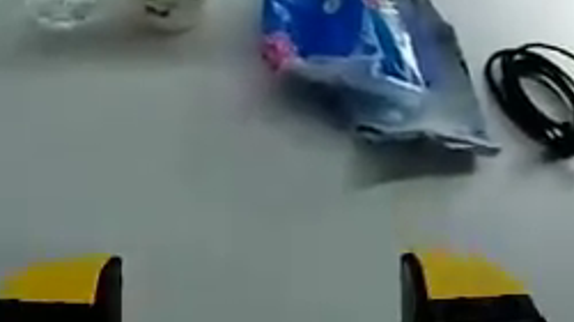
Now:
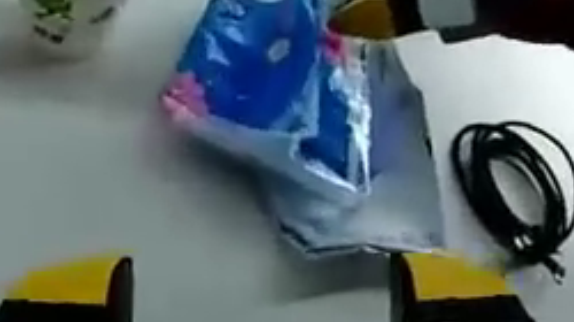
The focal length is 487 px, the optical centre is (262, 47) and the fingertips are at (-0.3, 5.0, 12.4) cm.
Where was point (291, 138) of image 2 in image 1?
[372, 58]
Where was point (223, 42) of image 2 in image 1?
[286, 5]
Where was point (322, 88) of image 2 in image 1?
[376, 23]
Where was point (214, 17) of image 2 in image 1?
out of view
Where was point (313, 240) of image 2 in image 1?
[388, 131]
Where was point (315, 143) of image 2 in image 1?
[385, 62]
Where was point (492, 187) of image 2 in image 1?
[523, 96]
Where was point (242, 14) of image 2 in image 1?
out of view
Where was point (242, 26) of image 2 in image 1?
out of view
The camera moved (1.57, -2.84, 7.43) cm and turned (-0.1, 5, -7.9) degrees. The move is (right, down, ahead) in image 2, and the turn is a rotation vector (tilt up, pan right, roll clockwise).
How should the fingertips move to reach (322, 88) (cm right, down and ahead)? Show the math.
Match in image 1: (376, 23)
Lens distortion: small
Without the rotation = (376, 23) rotated by (0.1, -5, 7.9) degrees = (334, 35)
Shift in y = 35 − 88 = -53 px
Pixels from centre = 35 − 47 = -12 px
Depth = (focal length × move down − pixels from centre × move ahead) / shift = (487 × (-2.84) − (-12) × 7.43) / (-53) = (-1383.08 − (-89.16)) / (-53) = -1293.92 / (-53) = 24.4 cm
Right of the camera = (x − centre x) × depth / focal length = (322 − 262) × 24.4 / 487 = 3.0 cm
Down from the camera = (y − centre y) × depth / focal length = (88 − 47) × 24.4 / 487 = 2.1 cm
Offset = (right, down, depth) − fingertips = (3.0, 2.1, 24.4) − (-0.3, 5.0, 12.4) = (3.3, -2.9, 12.0) cm
Between the fingers? no
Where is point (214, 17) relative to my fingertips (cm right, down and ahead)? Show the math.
Match in image 1: out of view, so can't triangulate
Depth by eye ≈ 27.5 cm
Right of the camera = (x − centre x) × depth / focal length = (214 − 262) × 27.5 / 487 = -2.7 cm
Down from the camera = (y − centre y) × depth / focal length = (17 − 47) × 27.5 / 487 = -1.7 cm
Offset = (right, down, depth) − fingertips = (-2.7, -1.7, 27.5) − (-0.3, 5.0, 12.4) = (-2.4, -6.7, 15.1) cm
Between the fingers? no
